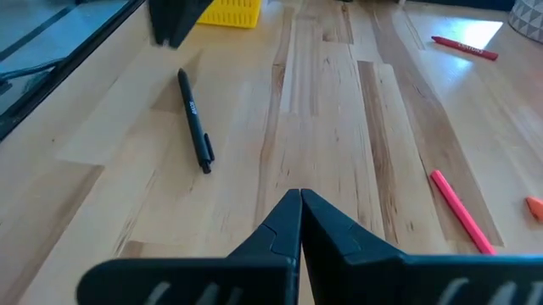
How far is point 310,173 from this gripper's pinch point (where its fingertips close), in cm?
12.0

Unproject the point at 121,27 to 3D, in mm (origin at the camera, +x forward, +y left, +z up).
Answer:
(360, 205, 165)

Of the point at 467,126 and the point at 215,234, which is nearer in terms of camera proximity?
the point at 215,234

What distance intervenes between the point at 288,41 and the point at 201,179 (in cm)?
23.5

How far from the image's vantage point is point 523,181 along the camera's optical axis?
0.237 meters

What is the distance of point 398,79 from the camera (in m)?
0.326

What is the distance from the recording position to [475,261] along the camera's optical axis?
3.5cm

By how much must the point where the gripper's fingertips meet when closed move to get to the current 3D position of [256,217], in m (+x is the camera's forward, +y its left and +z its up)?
(0.090, 0.025, -0.028)

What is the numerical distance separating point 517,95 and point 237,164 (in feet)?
1.110

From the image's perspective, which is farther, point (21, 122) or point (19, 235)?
point (21, 122)

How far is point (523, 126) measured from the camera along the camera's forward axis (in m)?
0.284

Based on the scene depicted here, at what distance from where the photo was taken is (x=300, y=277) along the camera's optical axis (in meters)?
0.174

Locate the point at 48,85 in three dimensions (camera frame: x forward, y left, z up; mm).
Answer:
(274, 230, 68)

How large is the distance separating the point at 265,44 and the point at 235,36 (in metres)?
0.044

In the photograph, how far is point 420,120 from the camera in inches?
11.01

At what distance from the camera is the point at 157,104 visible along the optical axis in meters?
0.269

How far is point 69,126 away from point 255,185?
6.93 inches

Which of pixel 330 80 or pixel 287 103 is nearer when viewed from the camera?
pixel 287 103

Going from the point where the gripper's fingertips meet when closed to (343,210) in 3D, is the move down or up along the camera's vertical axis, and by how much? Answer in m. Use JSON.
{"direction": "down", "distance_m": 0.025}

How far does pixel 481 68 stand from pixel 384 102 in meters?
0.171

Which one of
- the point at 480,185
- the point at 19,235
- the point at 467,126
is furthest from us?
the point at 467,126

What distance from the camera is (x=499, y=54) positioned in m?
0.381

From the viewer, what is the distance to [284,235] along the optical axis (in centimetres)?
6.8

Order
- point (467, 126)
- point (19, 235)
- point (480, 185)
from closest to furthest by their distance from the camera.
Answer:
point (19, 235) → point (480, 185) → point (467, 126)

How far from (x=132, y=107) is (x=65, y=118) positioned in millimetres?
57

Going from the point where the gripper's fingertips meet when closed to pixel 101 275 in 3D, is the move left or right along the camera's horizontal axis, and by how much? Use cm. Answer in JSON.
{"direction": "left", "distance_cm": 3.3}

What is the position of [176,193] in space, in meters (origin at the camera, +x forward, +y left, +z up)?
(0.207, 0.075, -0.031)
